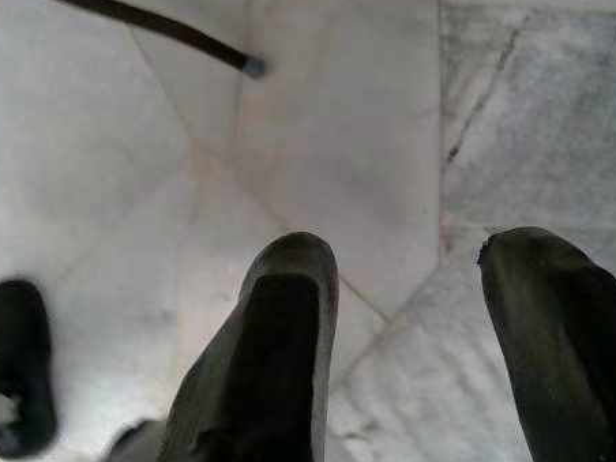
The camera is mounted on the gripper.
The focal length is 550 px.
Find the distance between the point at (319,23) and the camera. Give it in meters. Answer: Maybe 0.69 meters.
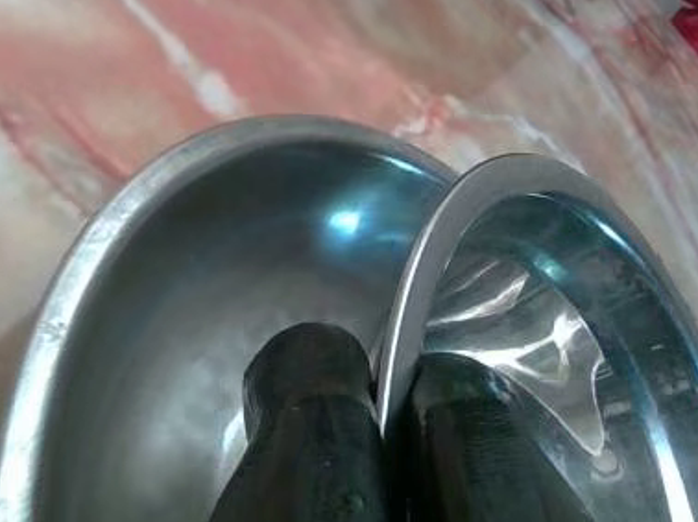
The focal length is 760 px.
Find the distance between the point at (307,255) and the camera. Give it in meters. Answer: Maybe 0.17 meters.
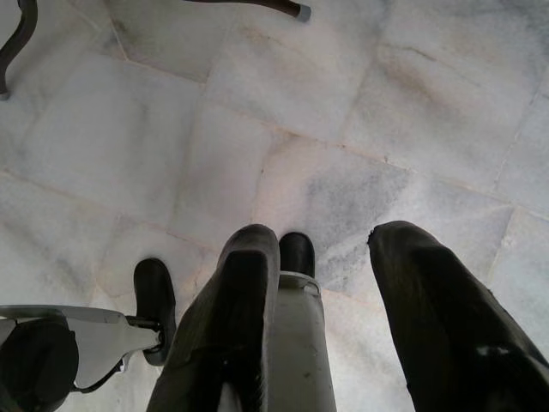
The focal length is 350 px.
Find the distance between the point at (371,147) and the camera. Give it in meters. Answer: Maybe 0.63 meters.
